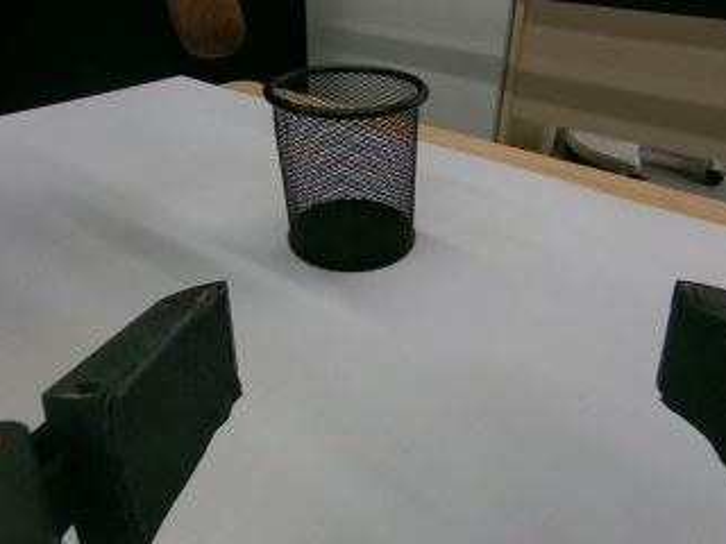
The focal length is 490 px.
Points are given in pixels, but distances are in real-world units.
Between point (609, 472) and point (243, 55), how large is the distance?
1.43 meters

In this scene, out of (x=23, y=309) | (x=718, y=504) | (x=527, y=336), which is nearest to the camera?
(x=718, y=504)

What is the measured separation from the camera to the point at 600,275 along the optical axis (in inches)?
11.52

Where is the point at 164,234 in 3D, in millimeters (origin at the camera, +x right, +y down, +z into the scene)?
(-130, -25, 336)

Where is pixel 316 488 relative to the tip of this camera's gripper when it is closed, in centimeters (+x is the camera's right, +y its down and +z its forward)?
(-3.6, 7.4, 7.4)

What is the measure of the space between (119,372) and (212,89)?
0.61 meters

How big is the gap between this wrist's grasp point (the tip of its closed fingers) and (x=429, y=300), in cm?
16.6

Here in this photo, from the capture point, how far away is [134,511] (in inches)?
2.56

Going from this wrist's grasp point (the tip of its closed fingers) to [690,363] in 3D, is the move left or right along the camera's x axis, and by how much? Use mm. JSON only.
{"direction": "right", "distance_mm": 40}

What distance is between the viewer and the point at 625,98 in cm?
125.8

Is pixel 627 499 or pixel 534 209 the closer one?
pixel 627 499

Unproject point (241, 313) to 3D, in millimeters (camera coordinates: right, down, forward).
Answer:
(-64, 22, 269)

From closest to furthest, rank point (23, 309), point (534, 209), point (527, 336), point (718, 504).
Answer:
1. point (718, 504)
2. point (527, 336)
3. point (23, 309)
4. point (534, 209)

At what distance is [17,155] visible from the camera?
0.44 meters

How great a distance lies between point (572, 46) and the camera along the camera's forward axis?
1.27 metres

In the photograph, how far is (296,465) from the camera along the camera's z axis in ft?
0.63

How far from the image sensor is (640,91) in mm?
1226

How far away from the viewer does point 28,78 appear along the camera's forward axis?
1024mm

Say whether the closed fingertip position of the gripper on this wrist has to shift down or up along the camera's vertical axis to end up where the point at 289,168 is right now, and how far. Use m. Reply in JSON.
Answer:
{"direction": "up", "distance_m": 0.064}

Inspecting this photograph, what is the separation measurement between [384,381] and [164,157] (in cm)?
31.7

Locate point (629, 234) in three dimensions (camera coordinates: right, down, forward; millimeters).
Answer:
(188, -26, 332)

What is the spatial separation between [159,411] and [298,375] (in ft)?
0.54

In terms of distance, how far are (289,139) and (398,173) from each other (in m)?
0.06

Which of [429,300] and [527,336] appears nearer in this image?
[527,336]

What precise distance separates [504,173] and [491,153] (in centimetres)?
10.0

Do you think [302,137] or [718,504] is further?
[302,137]

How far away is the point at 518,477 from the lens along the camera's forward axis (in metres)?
0.19
